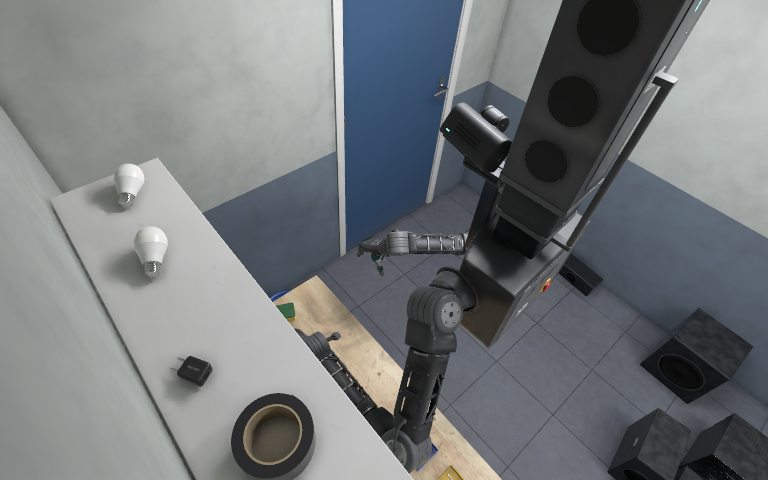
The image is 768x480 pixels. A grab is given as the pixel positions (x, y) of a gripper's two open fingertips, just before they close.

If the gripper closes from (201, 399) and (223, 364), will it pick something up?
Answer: No

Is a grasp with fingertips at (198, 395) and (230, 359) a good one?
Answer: No

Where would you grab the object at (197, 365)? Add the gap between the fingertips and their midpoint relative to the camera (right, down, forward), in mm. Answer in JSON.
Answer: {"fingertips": [[185, 390], [206, 358]], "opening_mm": 58, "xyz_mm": [-307, 219, 696]}

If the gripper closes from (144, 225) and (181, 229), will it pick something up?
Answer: No

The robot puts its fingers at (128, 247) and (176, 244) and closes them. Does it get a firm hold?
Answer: Yes

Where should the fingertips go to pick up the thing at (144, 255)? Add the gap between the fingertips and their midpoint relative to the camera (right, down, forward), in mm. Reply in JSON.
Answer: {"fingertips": [[131, 247], [170, 250]], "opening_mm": 77, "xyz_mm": [-453, 18, 825]}

